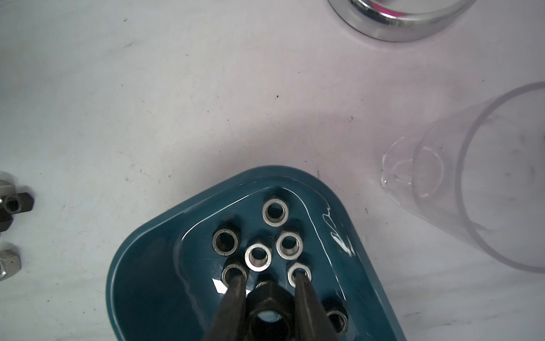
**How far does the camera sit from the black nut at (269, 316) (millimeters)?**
I'd say 86 mm.

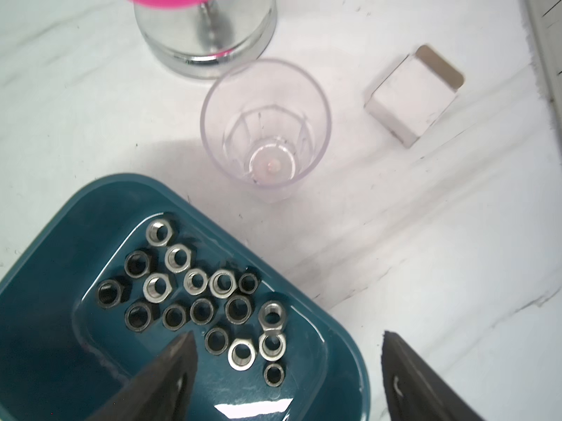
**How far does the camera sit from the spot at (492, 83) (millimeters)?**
I'd say 244 mm.

